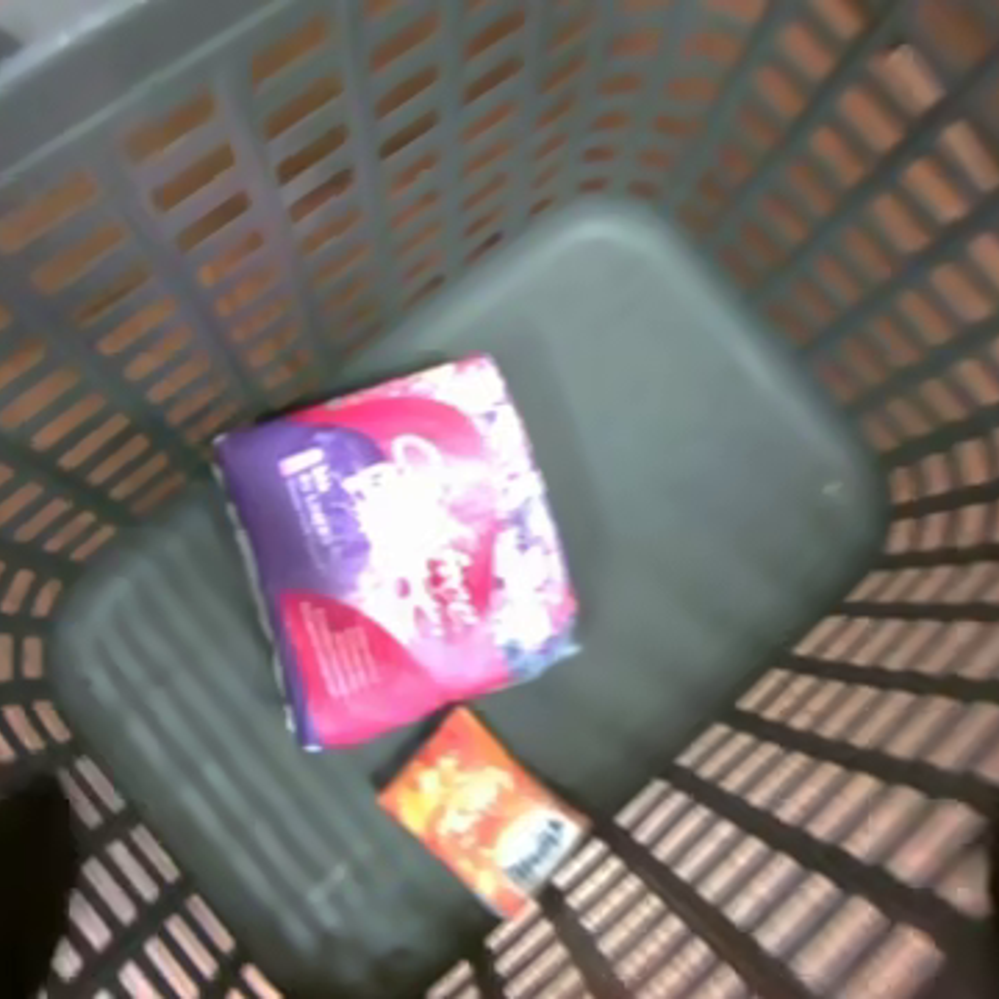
Toward the grey basket at pixel (65, 237): must the orange packet shift left or right in the frame?
left
Would the robot find the orange packet too wide for its fingers, which open to 90 mm? Reply YES or NO.
NO
Compared to the grey basket at pixel (65, 237), is the orange packet down or up on screen?
down
If the grey basket at pixel (65, 237) were pushed to the orange packet, would it move closer to the viewer or farther from the viewer?
farther
